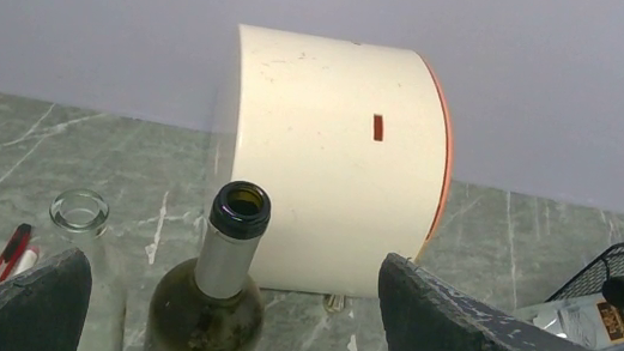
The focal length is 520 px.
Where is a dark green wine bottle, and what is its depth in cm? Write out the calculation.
Pixel: (204, 328)
Opposite edges: (150, 303), (261, 322)
Size in the image = √((261 − 150)² + (322 − 303)²) = 113 px
True size ≈ 6.9 cm
Depth = focal length × true size ÷ size in the image = 520 × 6.9 ÷ 113 = 31.8 cm
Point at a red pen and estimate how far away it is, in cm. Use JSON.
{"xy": [17, 244], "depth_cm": 52.1}
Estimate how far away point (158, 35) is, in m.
0.614
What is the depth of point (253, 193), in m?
0.253
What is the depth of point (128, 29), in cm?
61.0
